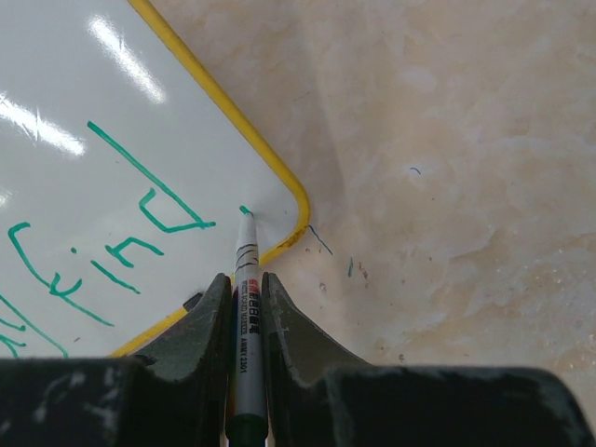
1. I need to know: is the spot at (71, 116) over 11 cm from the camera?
Yep
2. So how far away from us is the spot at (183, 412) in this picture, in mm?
Approx. 50 mm
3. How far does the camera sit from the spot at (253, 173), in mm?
Approx. 194 mm
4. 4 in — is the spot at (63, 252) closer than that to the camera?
Nope
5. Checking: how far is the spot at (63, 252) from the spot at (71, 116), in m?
Approx. 0.079 m
